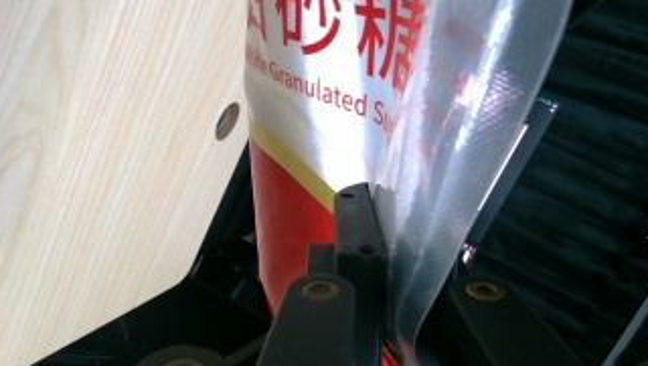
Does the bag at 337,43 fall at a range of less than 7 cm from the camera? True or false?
false
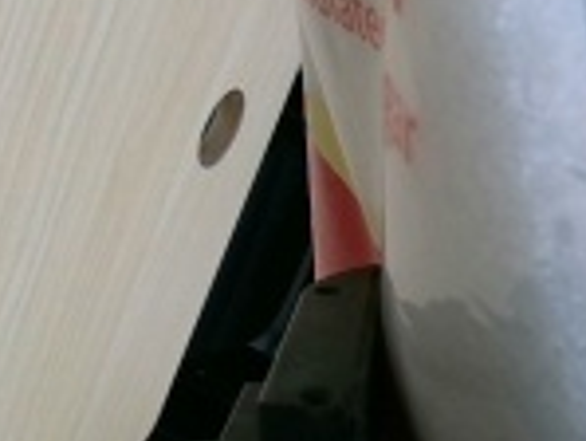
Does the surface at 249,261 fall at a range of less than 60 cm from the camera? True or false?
false
